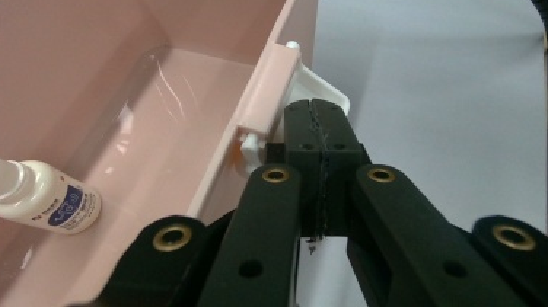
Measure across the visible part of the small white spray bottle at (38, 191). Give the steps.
Actual size ≈ 3.2 cm
Edge pixels: (29, 224), (46, 164)
Apparent size = √((46 − 29)² + (224 − 164)²) = 62 px
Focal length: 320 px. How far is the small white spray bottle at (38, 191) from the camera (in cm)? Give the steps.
Distance from the camera = focal length × actual size / apparent size = 320 × 3.2 / 62 = 16.5 cm
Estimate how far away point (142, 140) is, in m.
0.229
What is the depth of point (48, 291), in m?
0.181
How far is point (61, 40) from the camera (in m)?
0.199
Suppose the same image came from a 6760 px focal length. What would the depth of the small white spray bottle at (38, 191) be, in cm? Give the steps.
Distance from the camera = focal length × actual size / apparent size = 6760 × 3.2 / 62 = 348.9 cm
